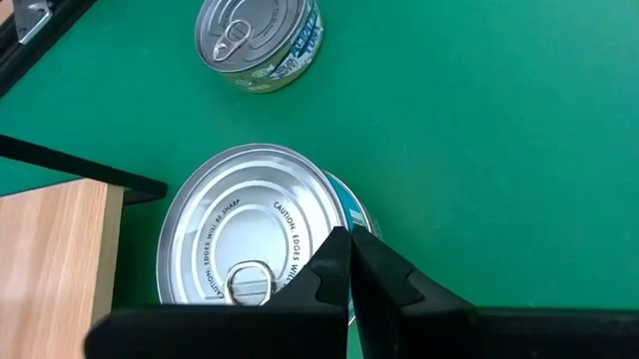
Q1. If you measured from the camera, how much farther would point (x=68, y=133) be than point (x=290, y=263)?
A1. About 19.5cm

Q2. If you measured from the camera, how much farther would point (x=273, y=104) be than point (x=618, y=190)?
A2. About 8.2cm

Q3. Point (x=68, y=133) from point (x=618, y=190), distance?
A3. About 41.7cm

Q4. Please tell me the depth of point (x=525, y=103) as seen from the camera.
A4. About 16.4cm

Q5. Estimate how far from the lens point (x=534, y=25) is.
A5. About 17.1cm

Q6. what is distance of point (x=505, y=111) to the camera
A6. About 16.7cm

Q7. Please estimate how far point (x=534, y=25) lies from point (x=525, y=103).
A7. About 4.5cm

